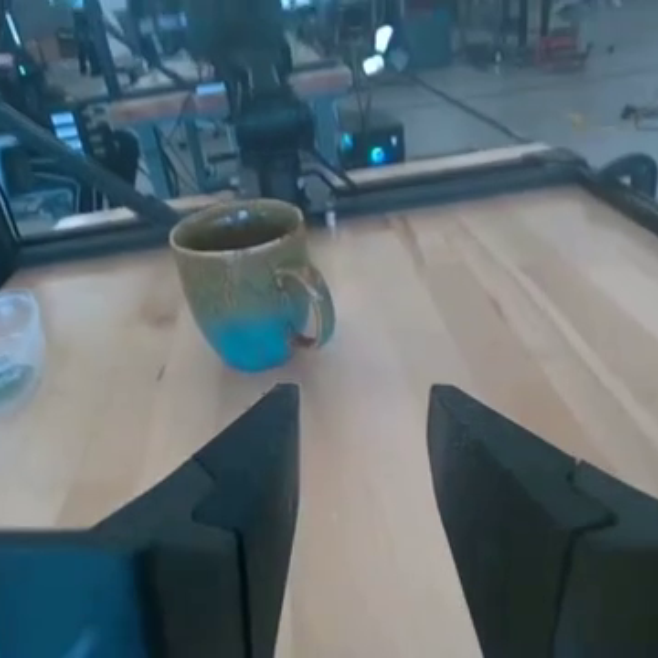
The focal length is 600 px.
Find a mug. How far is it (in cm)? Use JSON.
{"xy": [254, 284], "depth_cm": 41.1}
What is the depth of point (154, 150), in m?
1.993
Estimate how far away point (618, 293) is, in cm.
50.4
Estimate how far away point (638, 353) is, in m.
0.428
